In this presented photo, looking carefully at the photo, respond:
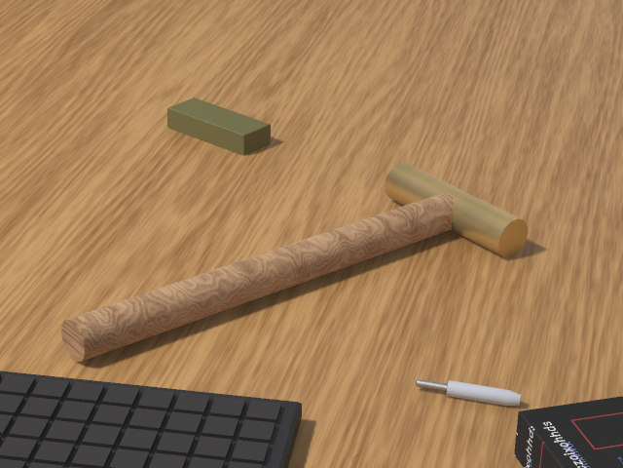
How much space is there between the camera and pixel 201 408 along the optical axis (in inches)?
32.26

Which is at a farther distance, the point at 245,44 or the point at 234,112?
the point at 245,44

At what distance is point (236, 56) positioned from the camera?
53.05 inches

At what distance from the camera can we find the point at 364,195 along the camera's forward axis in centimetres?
110.1

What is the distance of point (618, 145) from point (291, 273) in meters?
0.351

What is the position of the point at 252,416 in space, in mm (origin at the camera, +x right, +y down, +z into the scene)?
(-30, 94, 813)

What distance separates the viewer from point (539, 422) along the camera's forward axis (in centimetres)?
79.6

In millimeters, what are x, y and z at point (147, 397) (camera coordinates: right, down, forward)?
(-86, 85, 827)

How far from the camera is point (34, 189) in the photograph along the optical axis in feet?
3.590

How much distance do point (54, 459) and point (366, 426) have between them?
16.9 cm

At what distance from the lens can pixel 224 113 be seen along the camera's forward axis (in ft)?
3.890

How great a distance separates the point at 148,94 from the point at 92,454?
53.2cm

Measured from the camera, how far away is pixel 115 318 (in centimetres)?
88.9

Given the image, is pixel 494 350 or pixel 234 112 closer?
pixel 494 350

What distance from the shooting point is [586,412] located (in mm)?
806

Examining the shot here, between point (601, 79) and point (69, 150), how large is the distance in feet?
1.496

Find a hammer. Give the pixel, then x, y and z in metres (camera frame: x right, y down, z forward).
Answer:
(301, 262), at (-0.006, 0.018, 0.964)
